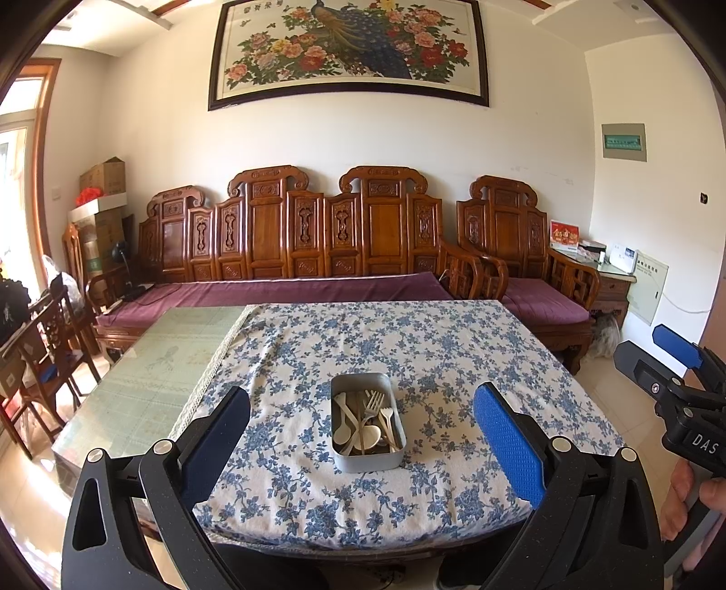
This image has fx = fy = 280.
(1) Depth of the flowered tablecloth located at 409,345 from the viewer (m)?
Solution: 0.77 metres
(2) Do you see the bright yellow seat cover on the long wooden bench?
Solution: The seat cover is purple, not yellow.
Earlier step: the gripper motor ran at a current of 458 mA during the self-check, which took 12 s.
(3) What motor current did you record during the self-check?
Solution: The gripper motor current was 458 mA.
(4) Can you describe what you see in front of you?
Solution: I see a living room with a grey container of utensils on a table with a blue floral cloth, carved wooden seating behind it, and a large framed peacock picture on the wall.
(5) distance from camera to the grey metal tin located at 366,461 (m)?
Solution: 0.40 metres
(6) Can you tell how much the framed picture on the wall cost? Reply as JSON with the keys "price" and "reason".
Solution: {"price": null, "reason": "I can't tell the price from the photo."}
